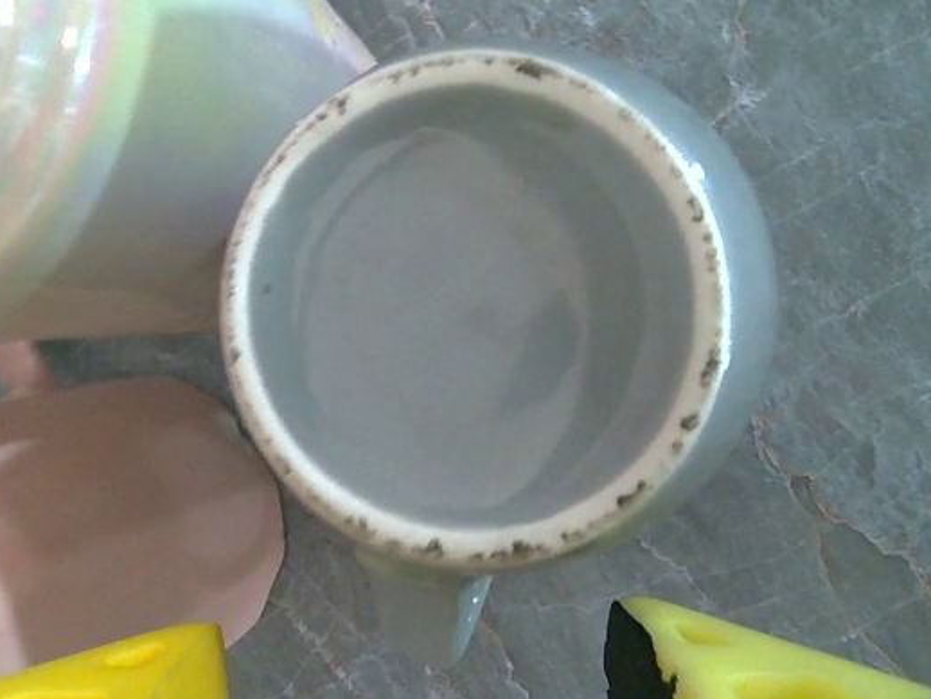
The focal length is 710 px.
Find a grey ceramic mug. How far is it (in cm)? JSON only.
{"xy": [498, 284], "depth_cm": 7.4}
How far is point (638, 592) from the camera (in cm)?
16.9
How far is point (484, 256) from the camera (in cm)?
7.4
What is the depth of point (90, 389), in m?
0.170
